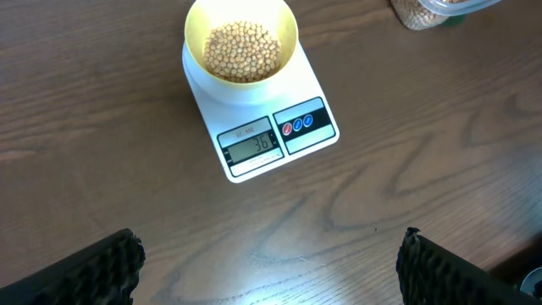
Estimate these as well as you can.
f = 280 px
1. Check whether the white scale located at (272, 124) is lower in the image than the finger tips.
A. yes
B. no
B. no
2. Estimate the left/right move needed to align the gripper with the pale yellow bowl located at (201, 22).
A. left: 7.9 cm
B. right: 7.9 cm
A. left: 7.9 cm
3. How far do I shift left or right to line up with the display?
left: 1.7 cm
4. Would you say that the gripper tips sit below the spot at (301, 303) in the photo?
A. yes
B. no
B. no
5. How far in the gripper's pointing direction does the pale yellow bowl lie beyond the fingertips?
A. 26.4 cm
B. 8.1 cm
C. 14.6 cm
A. 26.4 cm
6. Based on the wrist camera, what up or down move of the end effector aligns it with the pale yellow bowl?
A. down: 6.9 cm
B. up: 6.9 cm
B. up: 6.9 cm
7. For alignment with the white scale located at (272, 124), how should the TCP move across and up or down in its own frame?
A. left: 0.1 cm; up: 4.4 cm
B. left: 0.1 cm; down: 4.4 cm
B. left: 0.1 cm; down: 4.4 cm
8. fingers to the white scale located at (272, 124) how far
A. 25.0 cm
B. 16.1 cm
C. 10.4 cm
A. 25.0 cm
